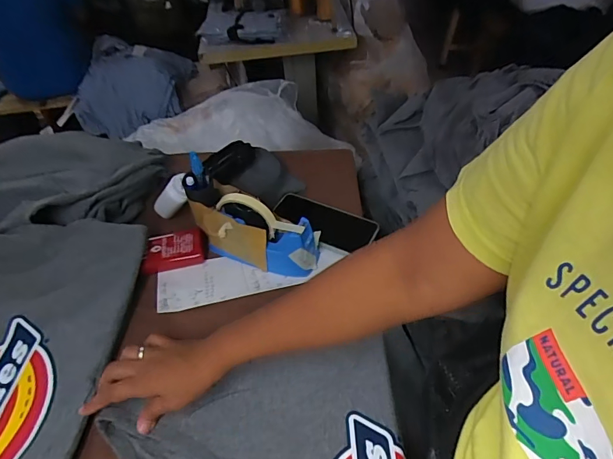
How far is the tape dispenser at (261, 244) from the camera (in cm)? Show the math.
Endpoints: (189, 206), (318, 253)
Actual size ≈ 19.3 cm
Size in pixels = sqrt((318 - 189)^2 + (253 - 206)^2) = 137 px
Focal length ≈ 410 px
Distance = focal length * actual size / size in pixels = 410 * 19.3 / 137 = 57.8 cm
